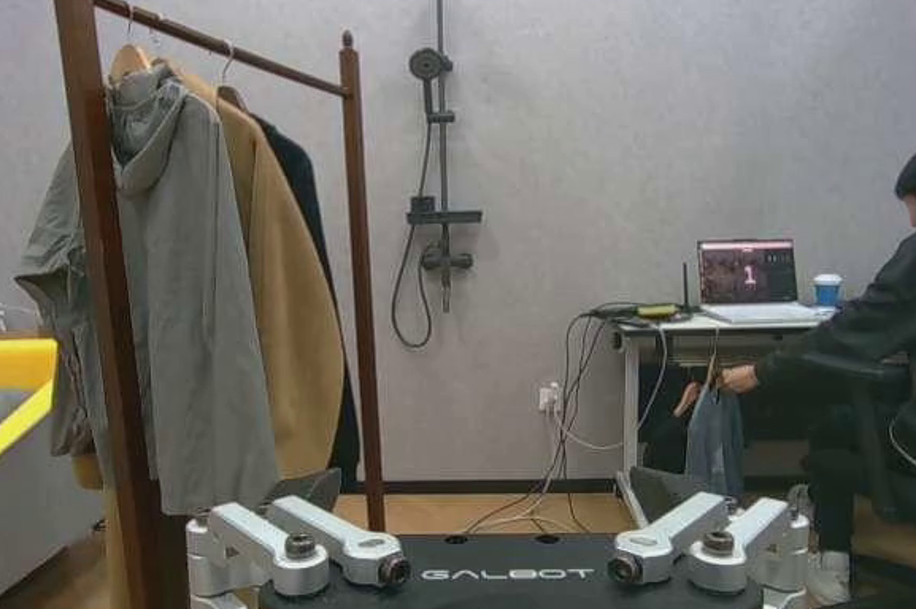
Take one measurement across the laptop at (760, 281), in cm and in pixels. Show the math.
Actual span ≈ 33.6 cm
Endpoints: (701, 283), (796, 280)
Span in pixels = √((796 − 701)² + (283 − 280)²) = 95 px
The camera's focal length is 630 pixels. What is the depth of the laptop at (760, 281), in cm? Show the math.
Depth = focal length × actual span ÷ span in pixels = 630 × 33.6 ÷ 95 = 222.8 cm
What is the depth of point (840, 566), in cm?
170.4
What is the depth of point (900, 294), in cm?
137.4
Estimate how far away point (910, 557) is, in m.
1.944
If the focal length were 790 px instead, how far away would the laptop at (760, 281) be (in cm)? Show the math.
Depth = focal length × actual span ÷ span in pixels = 790 × 33.6 ÷ 95 = 279.4 cm
